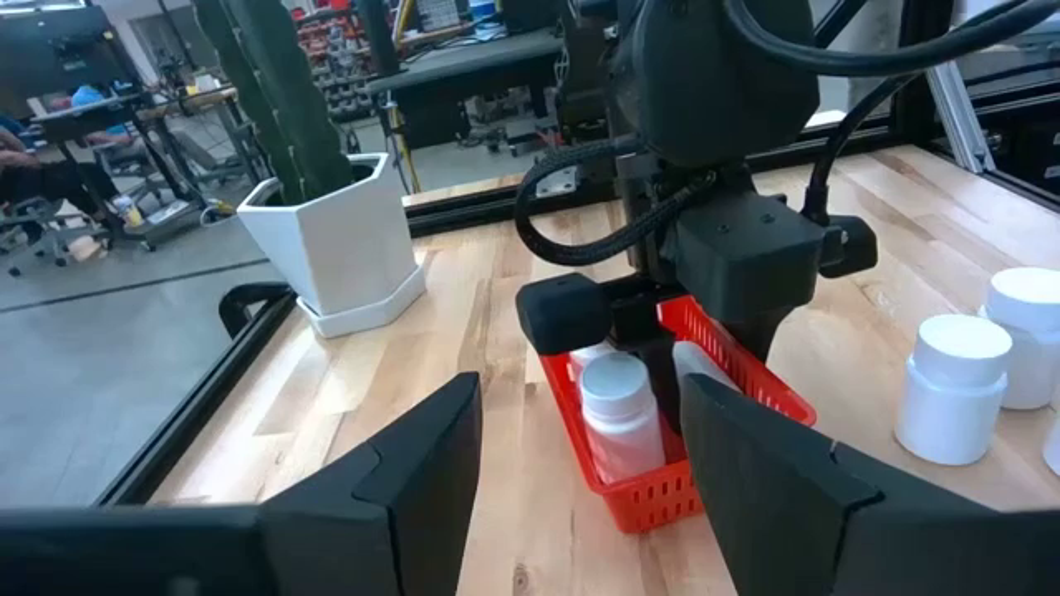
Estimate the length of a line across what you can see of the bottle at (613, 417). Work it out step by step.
Physical size ≈ 3.5 cm
Endpoints: (587, 423), (657, 408)
Size in pixels = √((657 − 587)² + (423 − 408)²) = 72 px
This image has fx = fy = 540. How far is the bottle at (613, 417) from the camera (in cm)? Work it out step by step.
Depth = focal length × physical size / size in pixels = 540 × 3.5 / 72 = 26.2 cm
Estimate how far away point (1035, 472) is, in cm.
26.2
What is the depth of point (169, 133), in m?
3.493
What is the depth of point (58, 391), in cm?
225.1
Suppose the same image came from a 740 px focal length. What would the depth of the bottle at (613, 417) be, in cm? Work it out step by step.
Depth = focal length × physical size / size in pixels = 740 × 3.5 / 72 = 36.0 cm
